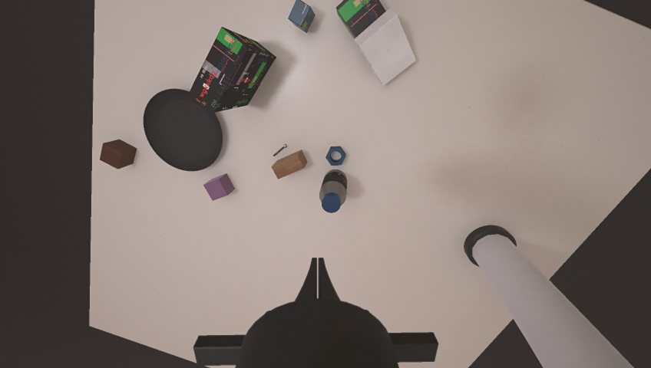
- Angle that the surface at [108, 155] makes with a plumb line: 90°
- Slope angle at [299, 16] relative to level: 1°
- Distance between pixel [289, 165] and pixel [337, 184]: 0.10 m
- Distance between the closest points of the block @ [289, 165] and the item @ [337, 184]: 0.04 m
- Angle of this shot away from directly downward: 22°
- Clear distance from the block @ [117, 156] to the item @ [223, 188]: 0.16 m
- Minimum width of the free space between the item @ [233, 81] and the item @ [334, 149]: 0.16 m
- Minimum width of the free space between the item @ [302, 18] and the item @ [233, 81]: 0.06 m
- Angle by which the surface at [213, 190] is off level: 0°
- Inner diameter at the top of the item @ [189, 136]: 0.15 m
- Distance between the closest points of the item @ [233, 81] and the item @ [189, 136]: 0.04 m
